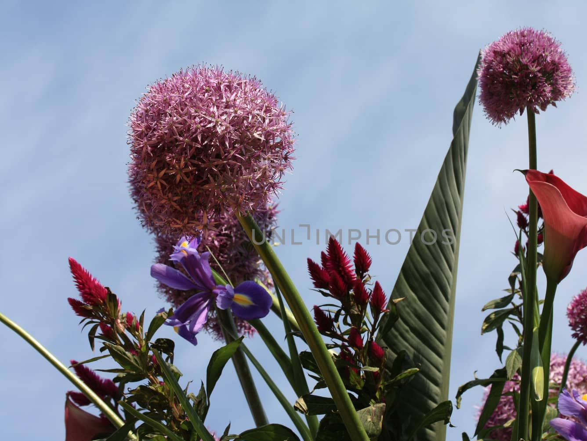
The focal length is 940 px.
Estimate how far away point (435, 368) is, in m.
0.964
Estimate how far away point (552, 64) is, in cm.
107.7
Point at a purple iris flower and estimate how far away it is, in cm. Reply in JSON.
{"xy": [207, 292], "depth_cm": 87.0}
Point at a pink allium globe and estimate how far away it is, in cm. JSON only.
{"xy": [205, 150], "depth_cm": 78.2}
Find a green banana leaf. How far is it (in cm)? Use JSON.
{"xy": [432, 289], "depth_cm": 100.6}
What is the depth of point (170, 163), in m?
0.784
